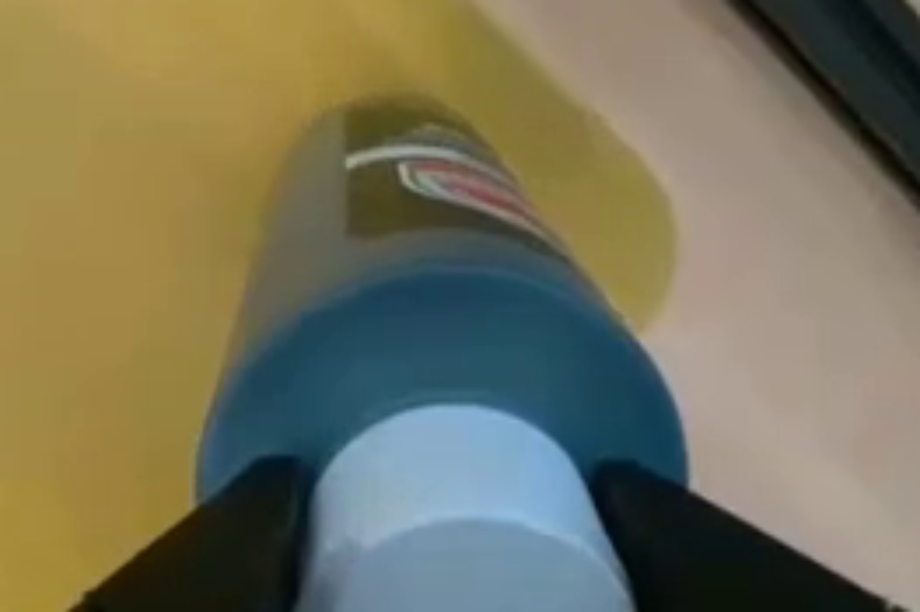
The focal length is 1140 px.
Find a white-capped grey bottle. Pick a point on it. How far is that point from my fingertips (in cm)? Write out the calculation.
Where the fingertips would meet: at (462, 510), depth ≈ 10.9 cm
White-capped grey bottle: at (439, 365), depth ≈ 10.8 cm
Forward = object depth - fingertip depth = 10.8 - 10.9 = -0.1 cm
Right of the fingertips ≈ -0.2 cm
Down from the fingertips ≈ -1.4 cm
Distance = sqrt(forward^2 + right^2 + down^2) = sqrt((-0.1)^2 + (-0.2)^2 + (-1.4)^2) = 1.4 cm
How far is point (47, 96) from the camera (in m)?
0.233
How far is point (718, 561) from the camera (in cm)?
8.2
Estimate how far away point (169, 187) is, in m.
0.239
